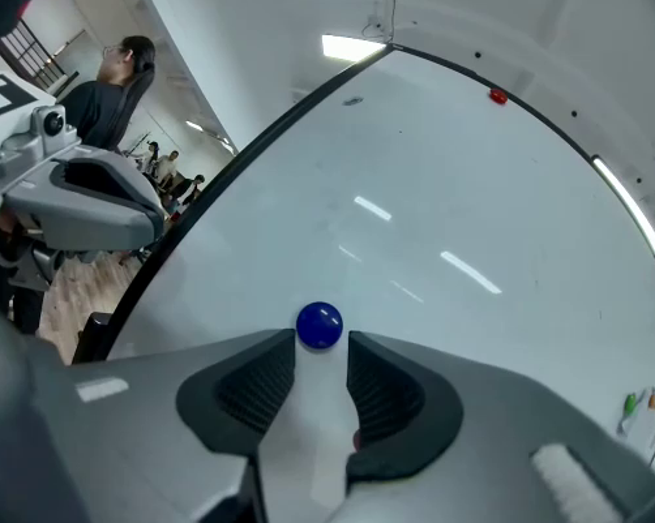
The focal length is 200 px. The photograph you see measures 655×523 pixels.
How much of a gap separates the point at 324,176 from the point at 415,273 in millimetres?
106

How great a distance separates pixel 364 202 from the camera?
0.15 metres

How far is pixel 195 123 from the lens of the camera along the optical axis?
145.39 inches

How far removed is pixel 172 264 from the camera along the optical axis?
0.14 m

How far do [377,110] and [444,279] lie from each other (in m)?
0.19

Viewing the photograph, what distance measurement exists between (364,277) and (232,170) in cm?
15.3

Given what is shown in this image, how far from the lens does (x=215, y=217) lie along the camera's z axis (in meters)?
0.15

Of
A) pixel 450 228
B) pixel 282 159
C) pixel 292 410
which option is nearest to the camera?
pixel 292 410

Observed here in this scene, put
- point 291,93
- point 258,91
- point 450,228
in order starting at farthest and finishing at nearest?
point 291,93, point 258,91, point 450,228

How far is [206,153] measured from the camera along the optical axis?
4.15 meters

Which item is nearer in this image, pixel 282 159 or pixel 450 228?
pixel 450 228

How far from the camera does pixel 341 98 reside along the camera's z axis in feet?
0.60

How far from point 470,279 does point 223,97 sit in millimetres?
3162

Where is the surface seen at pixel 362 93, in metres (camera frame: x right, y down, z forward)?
(0.043, -0.199, 0.184)

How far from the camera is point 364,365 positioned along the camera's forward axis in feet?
0.32

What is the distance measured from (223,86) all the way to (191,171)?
125.96 inches

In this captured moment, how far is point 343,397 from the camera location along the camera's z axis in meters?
0.12

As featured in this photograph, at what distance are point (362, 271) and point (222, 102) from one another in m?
3.12

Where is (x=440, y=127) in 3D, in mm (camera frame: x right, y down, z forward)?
(125, -142, 168)

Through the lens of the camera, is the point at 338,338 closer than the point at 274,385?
No

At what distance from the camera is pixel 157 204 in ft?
0.34

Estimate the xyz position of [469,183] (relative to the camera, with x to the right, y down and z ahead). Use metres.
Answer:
(0.132, -0.069, 0.151)

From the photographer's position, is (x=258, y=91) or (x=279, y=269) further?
(x=258, y=91)
